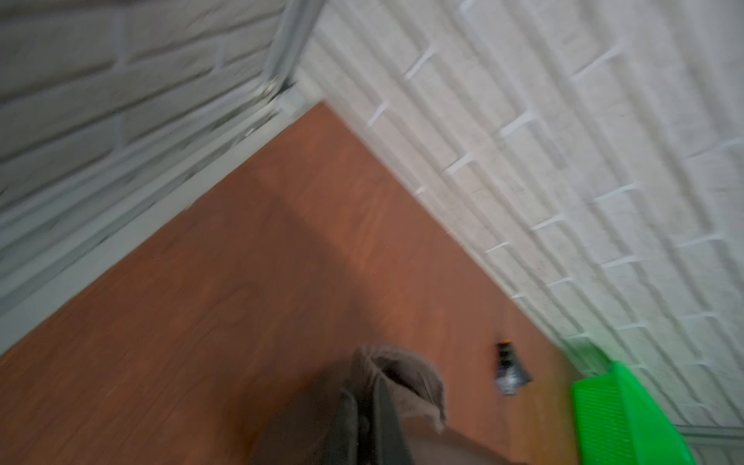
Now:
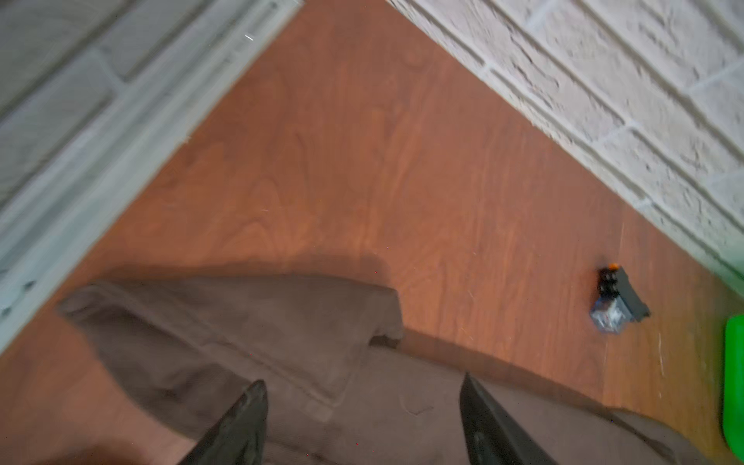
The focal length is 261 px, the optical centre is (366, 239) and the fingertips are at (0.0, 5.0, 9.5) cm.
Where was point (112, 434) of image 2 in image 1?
out of view
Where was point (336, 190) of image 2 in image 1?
[317, 266]
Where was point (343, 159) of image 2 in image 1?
[323, 241]
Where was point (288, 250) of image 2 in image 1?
[274, 316]
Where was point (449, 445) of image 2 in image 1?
out of view
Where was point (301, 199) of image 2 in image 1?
[288, 270]
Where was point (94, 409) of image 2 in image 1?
out of view
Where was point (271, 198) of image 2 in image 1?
[263, 267]
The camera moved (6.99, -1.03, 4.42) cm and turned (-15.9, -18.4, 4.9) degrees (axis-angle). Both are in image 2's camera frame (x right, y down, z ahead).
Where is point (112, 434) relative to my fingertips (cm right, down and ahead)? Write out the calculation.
In image 1: out of view, so can't triangulate
Depth ≈ 17.5 cm
Right of the camera ≈ -17.1 cm
Down from the camera ≈ 12.3 cm
From the fingertips = (right, down, depth) − fingertips = (-17.1, 12.3, 17.5) − (0.0, 5.0, 9.5) = (-17.1, 7.3, 8.0) cm
Between the fingers? no
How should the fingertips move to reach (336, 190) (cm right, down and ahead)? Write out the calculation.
In image 1: (317, 266)
Lens distortion: small
Corrected for the turn = (317, 266) rotated by (15.9, 18.4, -4.9) degrees = (401, 193)
Shift in x = 401 − 336 = 65 px
Pixels from centre = 401 − 366 = 35 px
Depth = (focal length × move right − pixels from centre × move ahead) ÷ shift = (261 × 6.99 − 35 × 4.42) ÷ 65 = (1824.39 − 154.7) ÷ 65 = 1669.69 ÷ 65 = 25.7 cm
Right of the camera ≈ -2.9 cm
Down from the camera ≈ -4.5 cm
From the fingertips = (right, down, depth) − fingertips = (-2.9, -4.5, 25.7) − (0.0, 5.0, 9.5) = (-2.9, -9.5, 16.2) cm
Between the fingers? no
